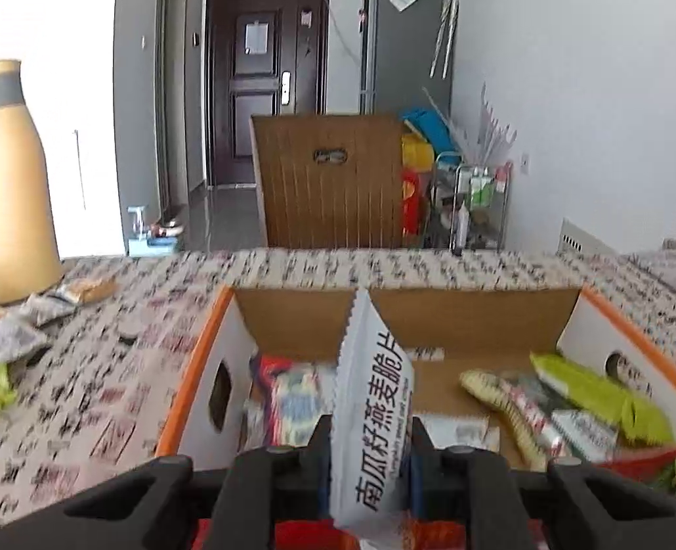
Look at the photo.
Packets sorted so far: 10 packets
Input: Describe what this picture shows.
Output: A gripper holds a white snack packet over an open box of packaged snacks on a patterned tablecloth, with a chair and a dark door behind.
Input: how far away is the open cardboard box at pixel 598,321 from the camera in this shot
Output: That's 37.9 centimetres.
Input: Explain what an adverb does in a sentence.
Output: An adverb modifies a verb, an adjective or another adverb, often telling how, when or where.
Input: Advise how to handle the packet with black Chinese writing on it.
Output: Hold it gently so the crisp snack inside doesn't get crushed.
Input: What's the z-distance of the spot at pixel 164,364 from the camera?
Output: Approximately 41.2 centimetres.
Input: Tell me how far it is between the white snack packet at pixel 375,407 and the spot at pixel 573,188.
Output: ~162.0 centimetres
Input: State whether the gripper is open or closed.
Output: Closed around a packet
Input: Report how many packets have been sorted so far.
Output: 10 packets
Input: Please tell me the depth of the spot at pixel 508,146 as seen from the camera.
Output: Depth: 204.0 centimetres.
